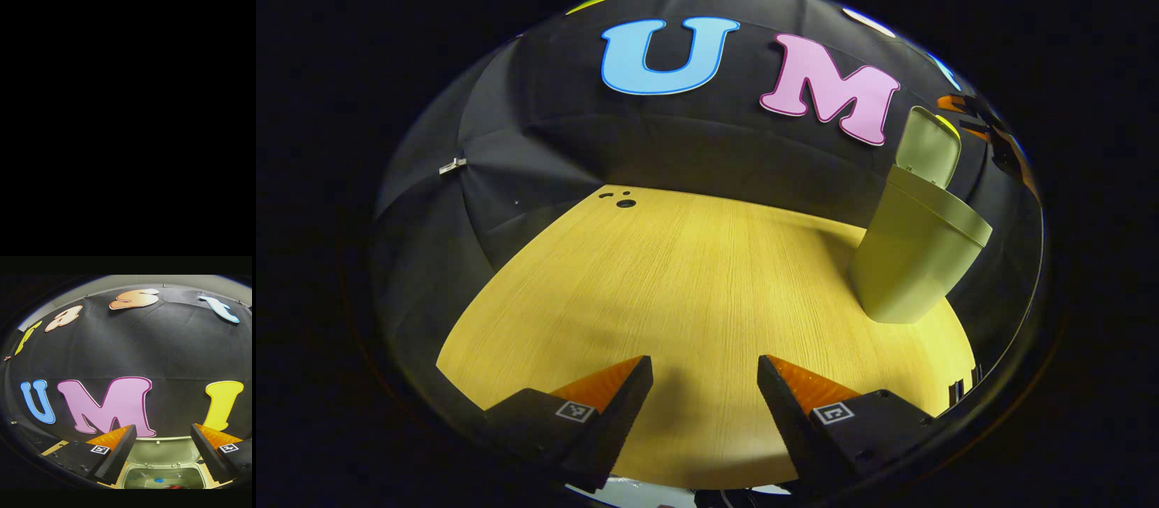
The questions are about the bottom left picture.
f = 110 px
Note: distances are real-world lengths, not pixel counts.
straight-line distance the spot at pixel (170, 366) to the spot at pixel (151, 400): 12 centimeters.
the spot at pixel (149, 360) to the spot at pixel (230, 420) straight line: 43 centimeters.
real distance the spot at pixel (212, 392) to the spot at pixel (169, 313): 32 centimeters.
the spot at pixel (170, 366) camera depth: 27 centimeters.
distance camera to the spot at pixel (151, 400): 30 centimeters.
